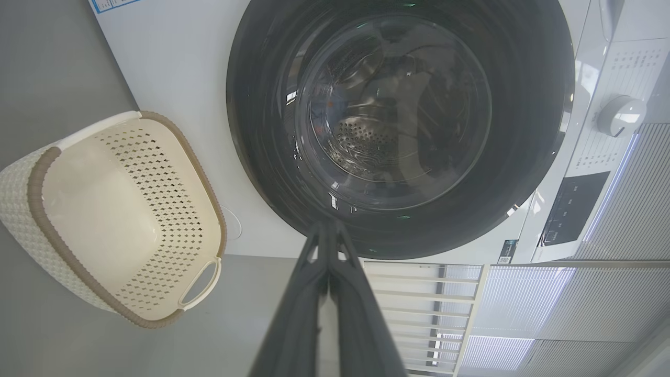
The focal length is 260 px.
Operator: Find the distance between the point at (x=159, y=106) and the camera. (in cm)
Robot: 43.2 cm
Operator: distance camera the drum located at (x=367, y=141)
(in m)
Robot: 0.422 m
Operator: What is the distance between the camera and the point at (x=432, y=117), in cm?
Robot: 38.3 cm
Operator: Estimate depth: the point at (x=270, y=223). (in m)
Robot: 0.530 m
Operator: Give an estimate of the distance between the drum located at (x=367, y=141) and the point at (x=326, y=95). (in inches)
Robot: 3.8 in
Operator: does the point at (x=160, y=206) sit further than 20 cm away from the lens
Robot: yes
